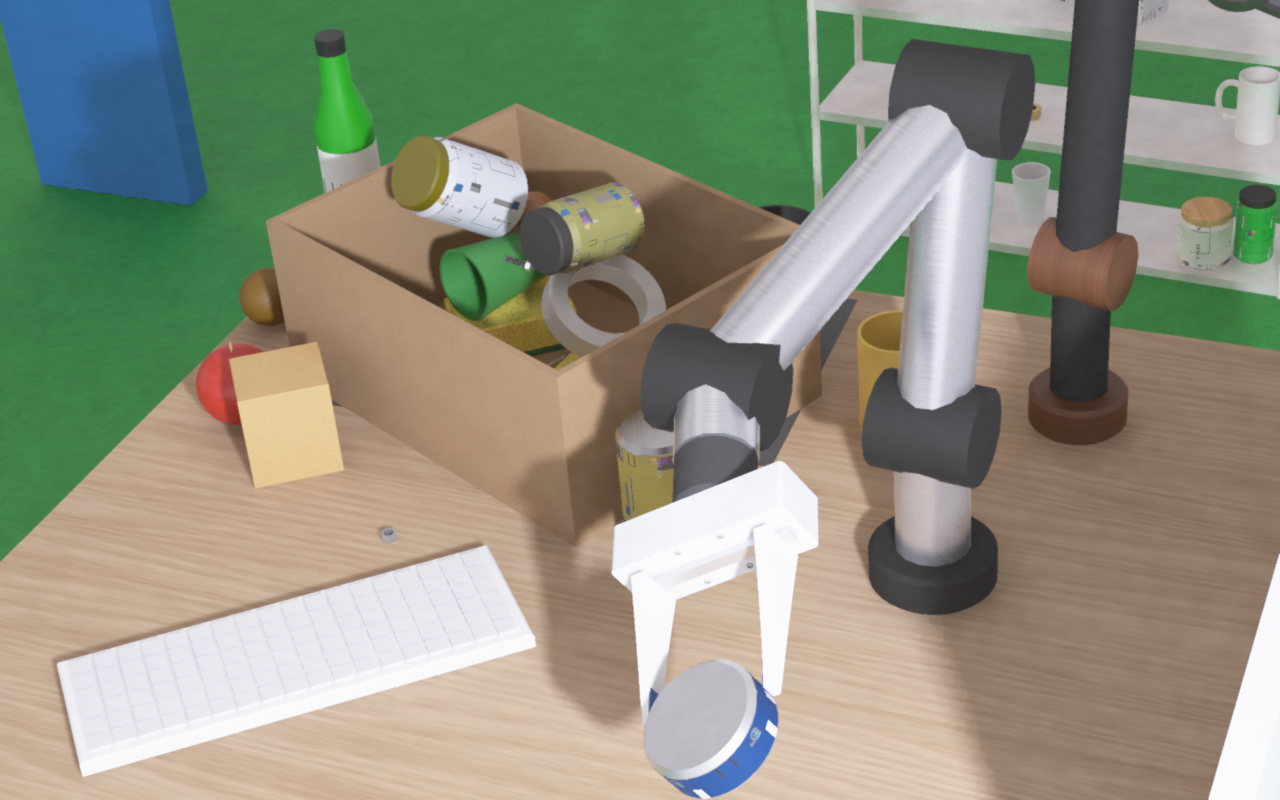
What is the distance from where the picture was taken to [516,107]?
2.226 m

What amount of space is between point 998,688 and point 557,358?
608 millimetres

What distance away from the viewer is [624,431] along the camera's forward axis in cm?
183.2

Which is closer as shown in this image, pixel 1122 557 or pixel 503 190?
pixel 1122 557

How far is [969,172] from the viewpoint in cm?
166.0

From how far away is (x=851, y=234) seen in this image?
162.9 cm

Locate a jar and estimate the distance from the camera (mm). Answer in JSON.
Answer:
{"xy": [582, 229], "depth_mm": 2017}

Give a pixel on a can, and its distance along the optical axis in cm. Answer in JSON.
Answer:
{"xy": [710, 729], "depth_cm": 142.4}

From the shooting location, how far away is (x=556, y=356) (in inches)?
84.90

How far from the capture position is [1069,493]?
75.68 inches

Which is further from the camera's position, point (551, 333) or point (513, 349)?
point (551, 333)

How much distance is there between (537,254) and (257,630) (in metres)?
0.434

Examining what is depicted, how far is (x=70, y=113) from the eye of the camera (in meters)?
4.310

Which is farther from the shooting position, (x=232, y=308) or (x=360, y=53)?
(x=360, y=53)

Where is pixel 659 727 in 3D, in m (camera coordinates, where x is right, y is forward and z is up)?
(0.012, 1.451, -0.208)

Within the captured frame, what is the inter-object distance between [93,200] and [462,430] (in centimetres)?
259.7

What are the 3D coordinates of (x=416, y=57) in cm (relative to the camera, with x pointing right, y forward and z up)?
(-46.9, 480.3, 71.9)

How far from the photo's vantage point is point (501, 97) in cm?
461.3

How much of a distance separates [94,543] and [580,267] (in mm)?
487
